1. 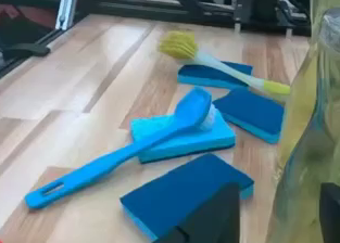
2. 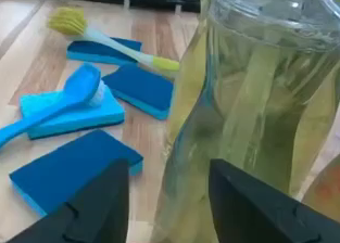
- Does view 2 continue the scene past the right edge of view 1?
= yes
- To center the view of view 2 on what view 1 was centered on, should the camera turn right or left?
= left
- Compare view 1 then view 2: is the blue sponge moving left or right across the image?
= left
